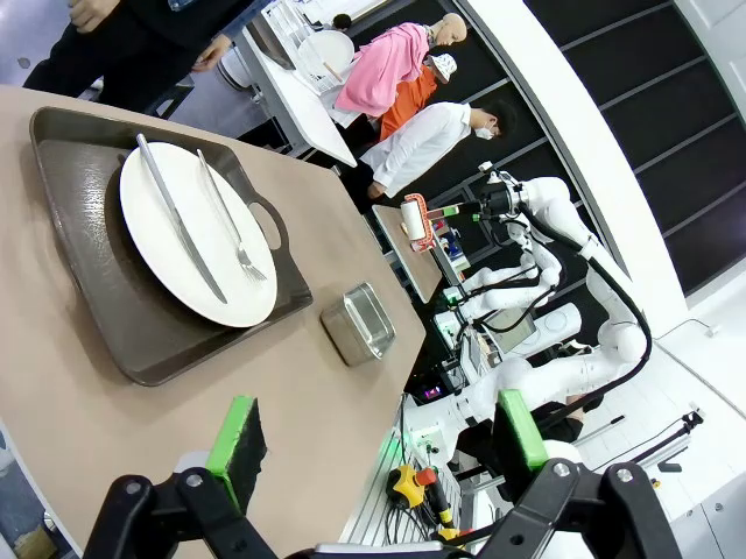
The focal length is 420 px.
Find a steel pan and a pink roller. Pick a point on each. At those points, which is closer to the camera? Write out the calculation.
Steel pan: at (358, 323), depth ≈ 70.8 cm
Pink roller: at (415, 224), depth ≈ 111.0 cm
Compare the depths: 70.8 < 111.0
Closer: steel pan
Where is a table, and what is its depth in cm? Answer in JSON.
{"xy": [69, 408], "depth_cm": 24.0}
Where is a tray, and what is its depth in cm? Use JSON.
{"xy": [89, 240], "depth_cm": 32.4}
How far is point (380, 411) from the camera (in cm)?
71.9
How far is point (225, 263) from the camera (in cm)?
50.0
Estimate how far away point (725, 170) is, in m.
3.69
